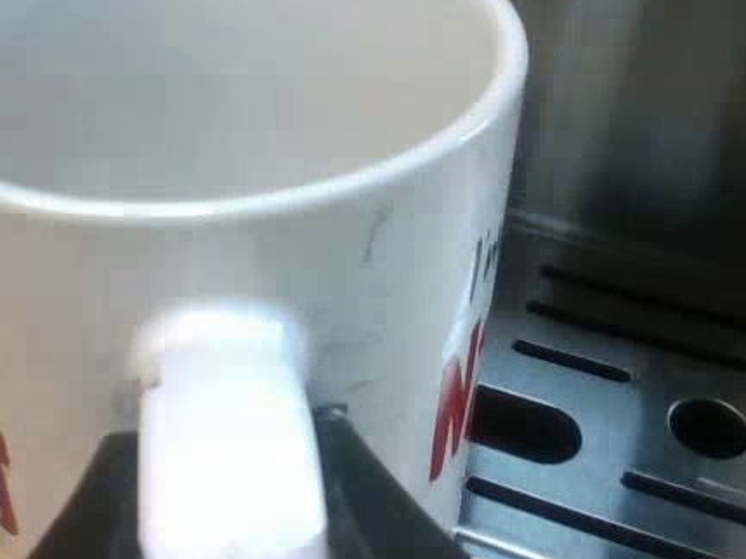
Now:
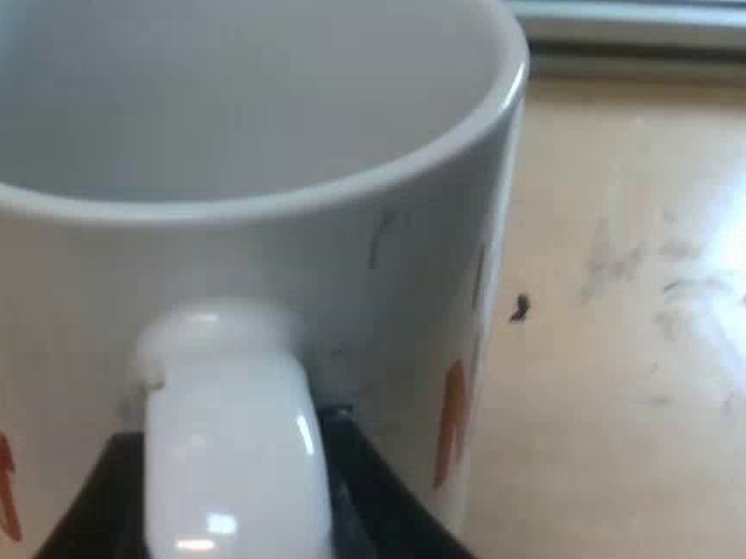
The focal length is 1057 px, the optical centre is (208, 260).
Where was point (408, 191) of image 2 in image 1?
moved
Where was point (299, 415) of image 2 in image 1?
moved
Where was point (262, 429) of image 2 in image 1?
moved
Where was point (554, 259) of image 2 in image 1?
out of view
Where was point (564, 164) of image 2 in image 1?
out of view
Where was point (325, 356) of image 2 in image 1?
moved
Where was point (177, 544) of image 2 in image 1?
moved
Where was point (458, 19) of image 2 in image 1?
moved
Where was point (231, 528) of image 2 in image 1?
moved
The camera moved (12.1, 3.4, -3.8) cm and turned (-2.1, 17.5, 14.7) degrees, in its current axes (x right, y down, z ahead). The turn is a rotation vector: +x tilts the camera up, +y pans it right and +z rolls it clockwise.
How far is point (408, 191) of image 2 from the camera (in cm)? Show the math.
Match in image 1: it moved, so can't triangulate
Depth ≈ 11.2 cm
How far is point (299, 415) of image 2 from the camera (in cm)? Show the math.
Match in image 1: it moved, so can't triangulate
Depth ≈ 9.7 cm
